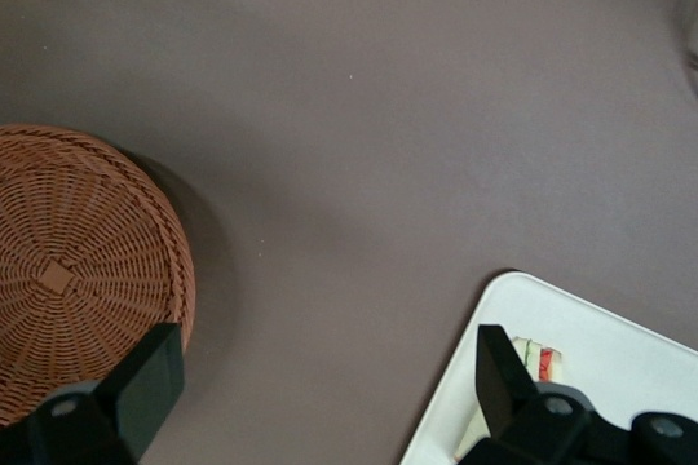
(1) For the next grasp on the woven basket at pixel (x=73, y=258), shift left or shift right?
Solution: left
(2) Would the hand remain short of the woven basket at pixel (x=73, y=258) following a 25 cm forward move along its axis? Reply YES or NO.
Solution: YES
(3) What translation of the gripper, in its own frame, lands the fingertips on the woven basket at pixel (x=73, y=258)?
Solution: 27.4 cm to the left, 8.6 cm down and 31.0 cm forward
